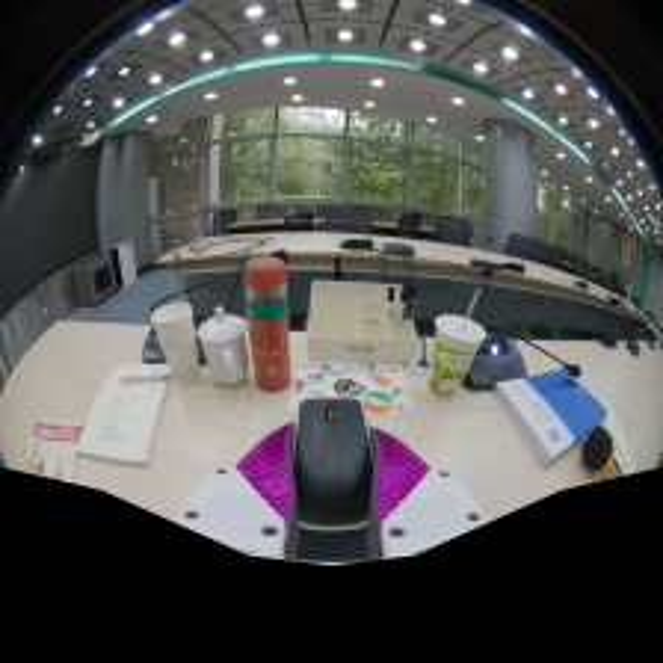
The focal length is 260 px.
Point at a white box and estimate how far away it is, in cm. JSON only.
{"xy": [359, 321], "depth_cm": 54.3}
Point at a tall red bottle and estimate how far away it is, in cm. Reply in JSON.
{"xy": [267, 321], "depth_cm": 37.6}
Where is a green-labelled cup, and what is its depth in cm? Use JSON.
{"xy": [454, 353], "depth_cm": 37.7}
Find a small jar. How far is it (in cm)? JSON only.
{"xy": [226, 350], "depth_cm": 38.7}
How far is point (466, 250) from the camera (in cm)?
198.2
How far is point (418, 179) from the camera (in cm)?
445.2
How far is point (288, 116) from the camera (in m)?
3.678
